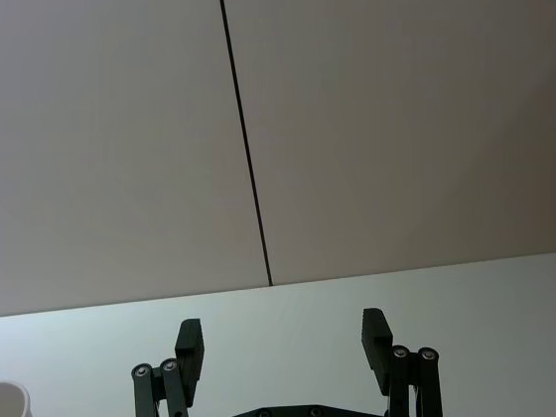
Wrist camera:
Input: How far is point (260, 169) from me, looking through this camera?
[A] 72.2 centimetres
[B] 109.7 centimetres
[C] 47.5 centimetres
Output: [C]
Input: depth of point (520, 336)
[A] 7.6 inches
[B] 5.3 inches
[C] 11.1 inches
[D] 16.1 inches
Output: [D]
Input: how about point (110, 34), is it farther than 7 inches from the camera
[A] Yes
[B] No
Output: [A]
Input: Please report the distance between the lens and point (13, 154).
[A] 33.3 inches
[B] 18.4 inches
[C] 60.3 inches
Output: [B]
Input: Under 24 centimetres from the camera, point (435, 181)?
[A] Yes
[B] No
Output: [B]
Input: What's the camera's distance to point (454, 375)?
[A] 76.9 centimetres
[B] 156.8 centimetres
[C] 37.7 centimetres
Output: [C]
